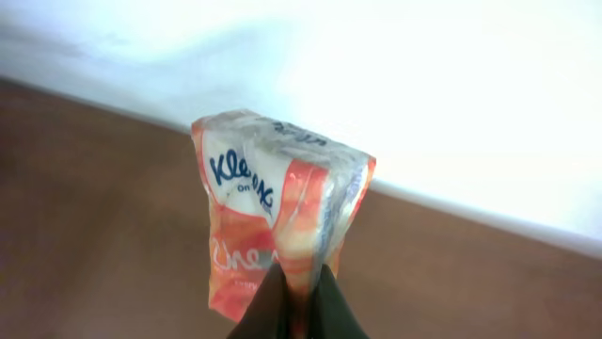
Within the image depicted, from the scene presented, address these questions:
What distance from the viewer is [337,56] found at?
331 mm

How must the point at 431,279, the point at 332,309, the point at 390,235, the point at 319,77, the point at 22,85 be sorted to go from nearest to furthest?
the point at 332,309, the point at 319,77, the point at 431,279, the point at 390,235, the point at 22,85

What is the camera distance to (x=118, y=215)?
0.47m

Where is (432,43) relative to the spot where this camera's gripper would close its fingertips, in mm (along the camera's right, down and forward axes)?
(124, -150, 186)

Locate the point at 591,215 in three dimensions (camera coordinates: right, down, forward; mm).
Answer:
(392, 63, 405)

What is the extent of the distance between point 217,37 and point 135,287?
0.35m

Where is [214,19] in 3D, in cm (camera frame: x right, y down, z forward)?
(-9.5, -16.9, 34.6)

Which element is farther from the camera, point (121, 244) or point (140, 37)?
point (121, 244)

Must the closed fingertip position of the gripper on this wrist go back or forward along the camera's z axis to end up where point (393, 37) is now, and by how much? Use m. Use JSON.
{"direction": "forward", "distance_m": 0.194}

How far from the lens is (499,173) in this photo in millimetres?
397

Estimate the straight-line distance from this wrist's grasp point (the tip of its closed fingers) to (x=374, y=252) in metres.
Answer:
0.36

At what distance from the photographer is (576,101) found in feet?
0.92

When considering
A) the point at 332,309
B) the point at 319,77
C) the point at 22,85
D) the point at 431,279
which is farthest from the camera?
the point at 22,85

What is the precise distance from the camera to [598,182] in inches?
13.90

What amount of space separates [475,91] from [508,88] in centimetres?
2.8

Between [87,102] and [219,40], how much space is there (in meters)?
0.40

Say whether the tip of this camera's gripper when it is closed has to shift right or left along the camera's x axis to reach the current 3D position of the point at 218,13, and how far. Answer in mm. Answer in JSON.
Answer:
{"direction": "left", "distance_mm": 88}

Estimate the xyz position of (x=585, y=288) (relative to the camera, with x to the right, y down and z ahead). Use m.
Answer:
(0.377, 0.158, 0.398)

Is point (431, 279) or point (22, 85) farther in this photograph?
point (22, 85)

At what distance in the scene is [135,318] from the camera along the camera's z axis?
15.55 inches

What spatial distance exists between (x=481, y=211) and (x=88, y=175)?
0.64 metres

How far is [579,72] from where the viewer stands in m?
0.26

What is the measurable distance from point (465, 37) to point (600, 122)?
0.538ft

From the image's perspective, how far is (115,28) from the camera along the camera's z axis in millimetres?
421

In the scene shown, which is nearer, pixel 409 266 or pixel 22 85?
pixel 409 266

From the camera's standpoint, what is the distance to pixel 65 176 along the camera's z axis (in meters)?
0.51

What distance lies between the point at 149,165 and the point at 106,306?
222mm
